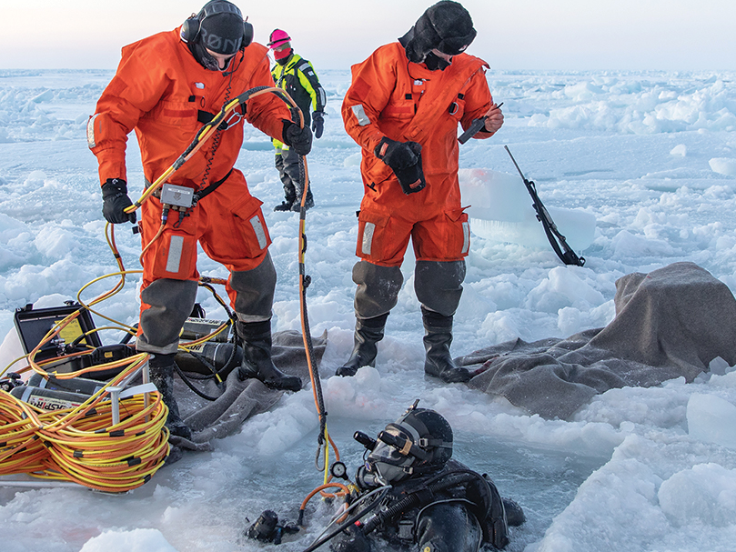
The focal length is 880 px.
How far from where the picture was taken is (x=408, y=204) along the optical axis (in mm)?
4060

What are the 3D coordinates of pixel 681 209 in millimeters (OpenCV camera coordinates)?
(3358, -710, 9387)

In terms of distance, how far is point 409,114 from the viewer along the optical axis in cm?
402

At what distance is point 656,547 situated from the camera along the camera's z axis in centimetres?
260

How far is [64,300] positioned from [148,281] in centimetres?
91

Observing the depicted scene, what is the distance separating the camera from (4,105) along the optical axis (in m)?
23.5

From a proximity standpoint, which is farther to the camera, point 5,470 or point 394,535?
point 5,470

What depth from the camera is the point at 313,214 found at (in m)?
9.10

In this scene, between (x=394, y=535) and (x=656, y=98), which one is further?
(x=656, y=98)

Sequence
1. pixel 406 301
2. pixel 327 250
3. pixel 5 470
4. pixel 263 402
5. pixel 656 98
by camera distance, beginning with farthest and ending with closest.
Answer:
pixel 656 98 > pixel 327 250 > pixel 406 301 > pixel 263 402 > pixel 5 470

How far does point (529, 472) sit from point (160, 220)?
1.77 metres

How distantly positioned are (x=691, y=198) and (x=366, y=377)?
7.18 meters

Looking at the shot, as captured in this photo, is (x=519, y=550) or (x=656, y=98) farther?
(x=656, y=98)

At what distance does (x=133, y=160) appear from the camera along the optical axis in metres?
13.6

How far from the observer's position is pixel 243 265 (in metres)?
3.88

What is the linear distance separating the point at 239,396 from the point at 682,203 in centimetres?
734

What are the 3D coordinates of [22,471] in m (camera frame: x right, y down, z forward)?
(-1.20, 0.68, 3.09)

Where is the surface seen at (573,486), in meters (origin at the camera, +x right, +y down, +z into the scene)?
(0.74, 0.76, 3.18)

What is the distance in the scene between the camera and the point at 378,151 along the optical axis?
394cm

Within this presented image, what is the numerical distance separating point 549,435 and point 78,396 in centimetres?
184

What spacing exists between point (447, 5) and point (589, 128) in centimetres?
1599

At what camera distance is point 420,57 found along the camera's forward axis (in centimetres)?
398

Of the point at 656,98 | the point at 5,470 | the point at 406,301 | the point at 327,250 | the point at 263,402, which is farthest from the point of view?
the point at 656,98
